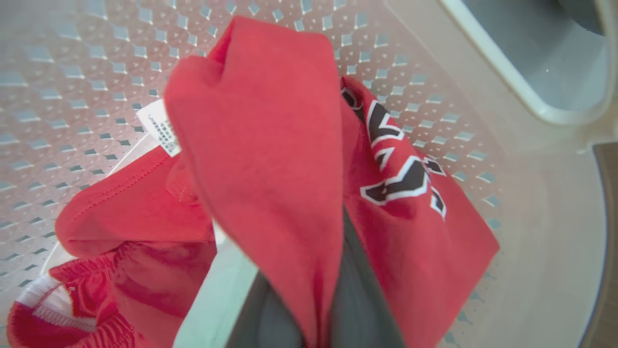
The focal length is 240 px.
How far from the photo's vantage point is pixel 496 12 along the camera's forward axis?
0.758ft

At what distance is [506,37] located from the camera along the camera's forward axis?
234 mm

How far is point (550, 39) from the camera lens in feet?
0.814

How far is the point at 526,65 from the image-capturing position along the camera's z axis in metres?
0.240
